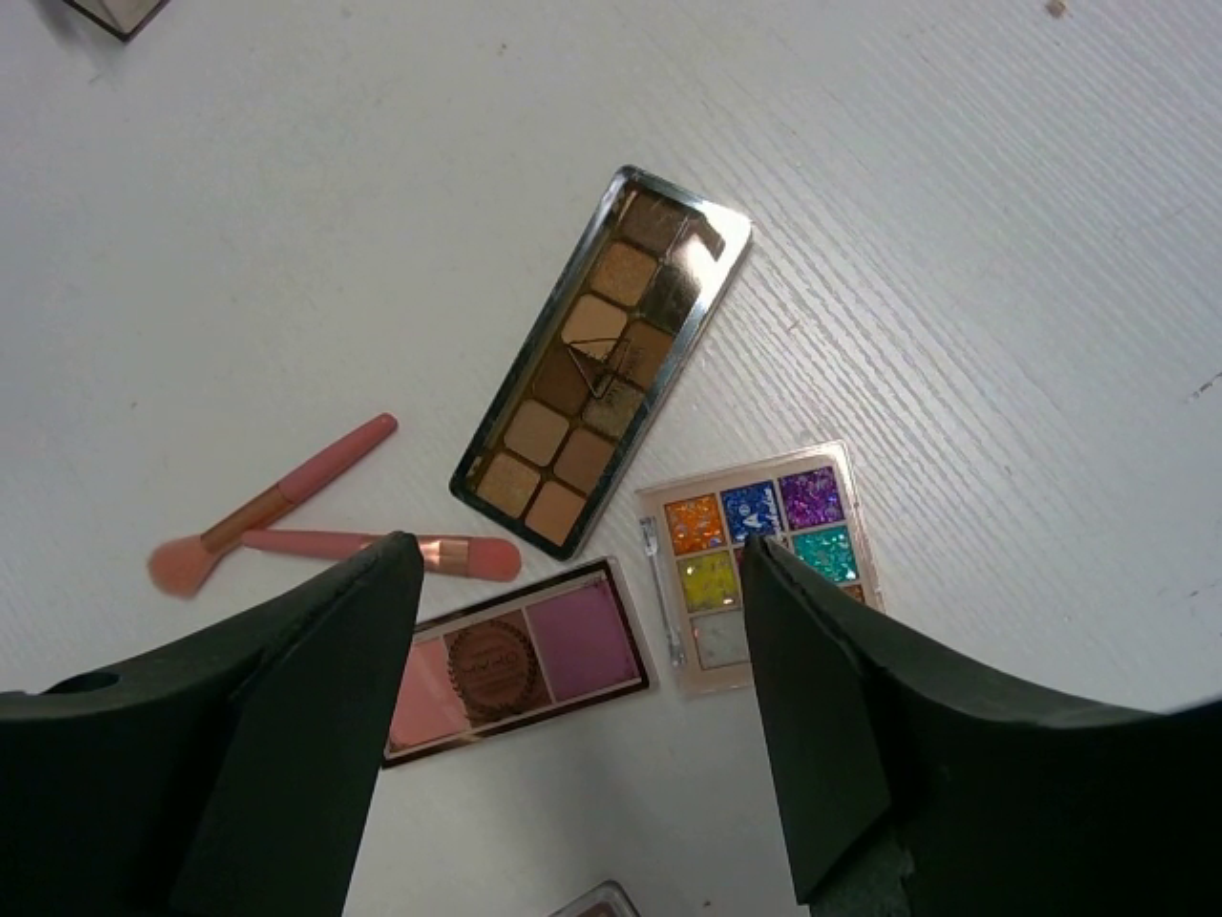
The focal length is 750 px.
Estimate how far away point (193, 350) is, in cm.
30.1
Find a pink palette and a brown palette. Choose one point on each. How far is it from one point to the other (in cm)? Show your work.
Pink palette: at (512, 682), depth ≈ 25.9 cm
Brown palette: at (602, 363), depth ≈ 25.8 cm
Difference across the image ≈ 11.5 cm
Depth difference = 25.9 - 25.8 = 0.1 cm
Distance = √(difference across the image² + depth difference²) = √(11.5² + 0.1²) = 11.5 cm
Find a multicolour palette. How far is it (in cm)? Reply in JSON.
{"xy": [709, 581], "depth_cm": 24.7}
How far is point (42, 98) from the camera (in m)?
0.325
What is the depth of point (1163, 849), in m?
0.043
